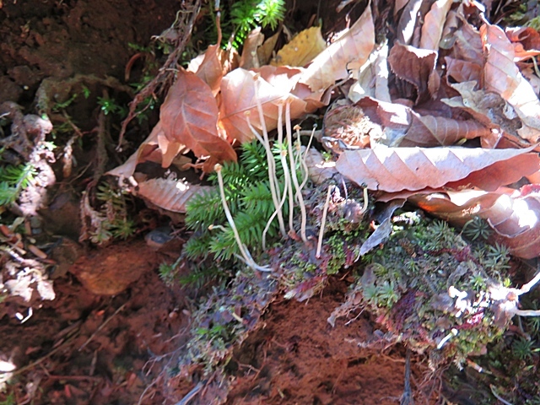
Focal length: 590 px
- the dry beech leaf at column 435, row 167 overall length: 7.8 cm.
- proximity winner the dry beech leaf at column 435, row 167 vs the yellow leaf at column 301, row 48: The dry beech leaf.
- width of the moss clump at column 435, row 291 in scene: 5.8 cm.
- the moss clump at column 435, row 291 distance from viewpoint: 22.0 cm.
